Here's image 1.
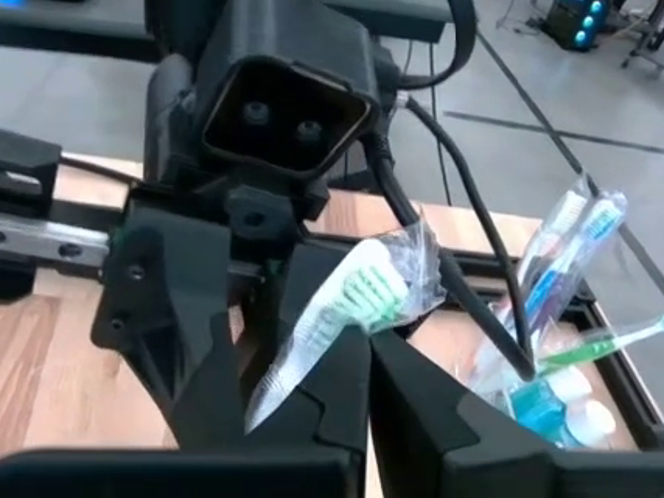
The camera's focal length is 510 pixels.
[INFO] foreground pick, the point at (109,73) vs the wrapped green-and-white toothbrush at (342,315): the wrapped green-and-white toothbrush at (342,315)
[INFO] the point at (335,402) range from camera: 0.2 feet
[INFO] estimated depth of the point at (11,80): 7.2 feet
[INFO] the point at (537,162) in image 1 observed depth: 9.1 feet
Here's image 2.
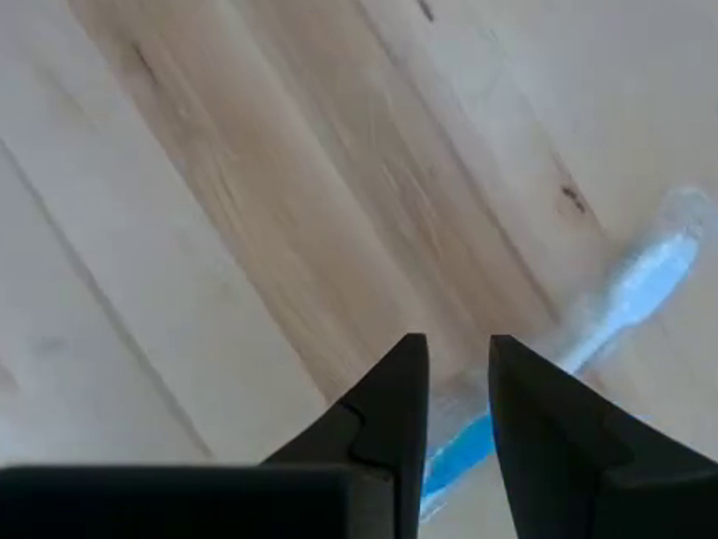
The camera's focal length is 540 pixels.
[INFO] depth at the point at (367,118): 0.6 feet
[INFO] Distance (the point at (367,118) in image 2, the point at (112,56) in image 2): 0.3 feet
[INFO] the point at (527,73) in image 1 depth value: 12.4 feet
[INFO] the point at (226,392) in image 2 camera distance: 0.6 feet
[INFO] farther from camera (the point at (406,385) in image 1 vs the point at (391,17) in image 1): the point at (391,17) in image 1
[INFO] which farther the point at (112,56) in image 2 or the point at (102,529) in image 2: the point at (112,56) in image 2
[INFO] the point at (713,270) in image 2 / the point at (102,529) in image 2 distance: 0.6 feet
